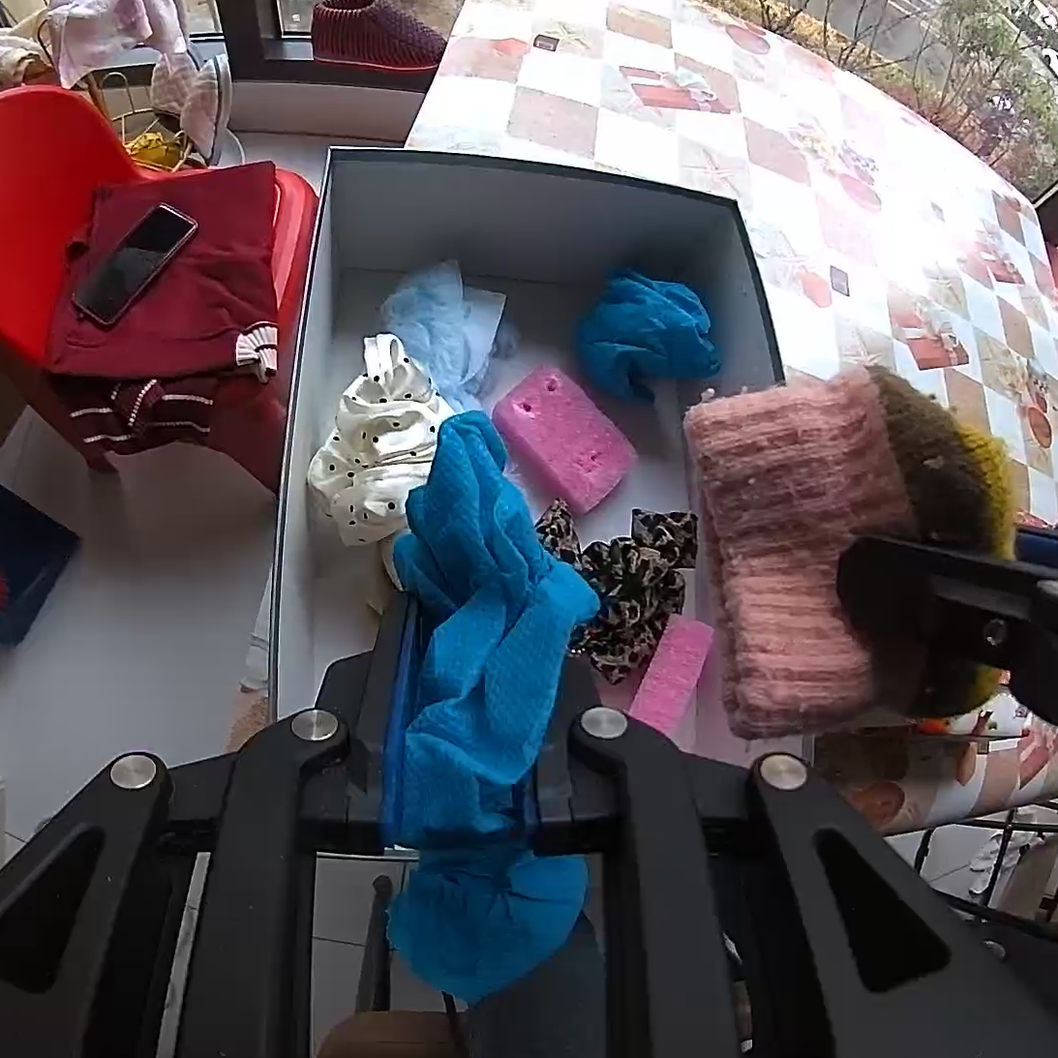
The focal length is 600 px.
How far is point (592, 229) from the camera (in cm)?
28.9
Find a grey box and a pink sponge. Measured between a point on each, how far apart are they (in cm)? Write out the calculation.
Grey box: pixel (527, 208), depth ~ 27.6 cm
Pink sponge: pixel (560, 438), depth ~ 29.0 cm
Offset across the image ~ 11.6 cm
Depth offset = 29.0 - 27.6 = 1.4 cm
Distance = sqrt(offset across the image**2 + depth offset**2) = sqrt(11.6**2 + 1.4**2) = 11.7 cm
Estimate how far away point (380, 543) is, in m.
0.248
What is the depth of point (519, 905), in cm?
8.6
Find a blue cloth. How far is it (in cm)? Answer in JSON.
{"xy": [479, 632], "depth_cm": 9.2}
